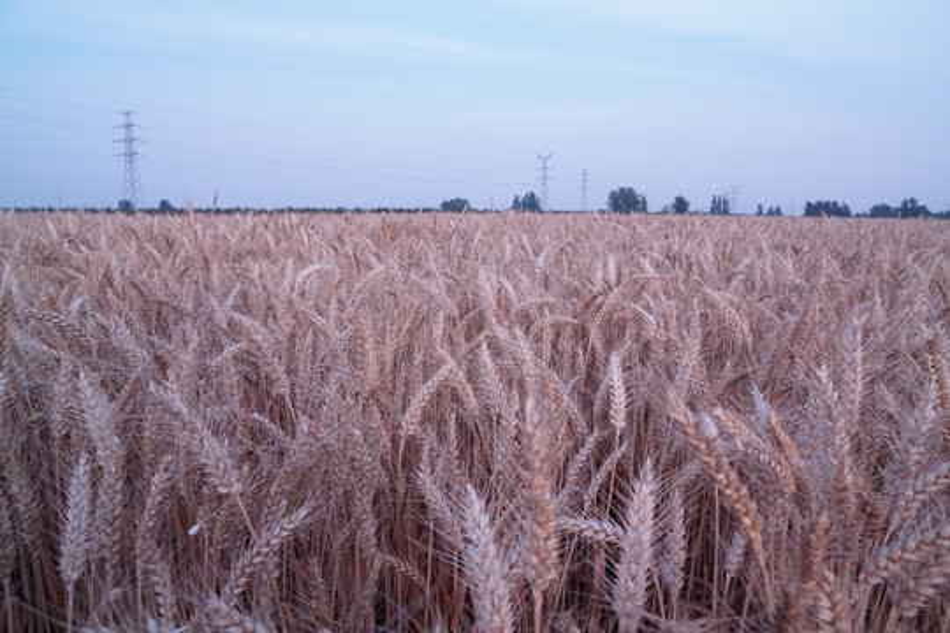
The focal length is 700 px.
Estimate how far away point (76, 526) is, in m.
0.37
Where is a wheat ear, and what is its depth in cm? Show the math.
Position in the image: (725, 486)
Opposite edges: (671, 389), (773, 605)
Apparent size = sqrt((773 - 671)^2 + (605 - 389)^2) = 239 px
Real size ≈ 9.5 cm
Depth = focal length * real size / apparent size = 700 * 9.5 / 239 = 27.8 cm
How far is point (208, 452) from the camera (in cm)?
37.4
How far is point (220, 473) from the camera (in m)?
0.37
